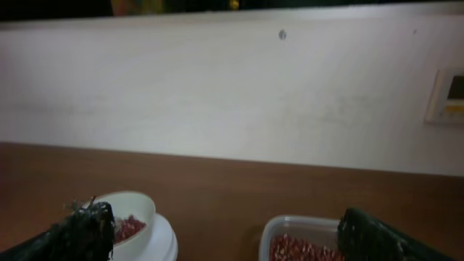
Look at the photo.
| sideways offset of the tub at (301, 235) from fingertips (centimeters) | 10.1 to the right |
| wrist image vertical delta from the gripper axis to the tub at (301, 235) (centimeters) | 20.6 down |
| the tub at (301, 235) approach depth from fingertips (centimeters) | 17.1 |
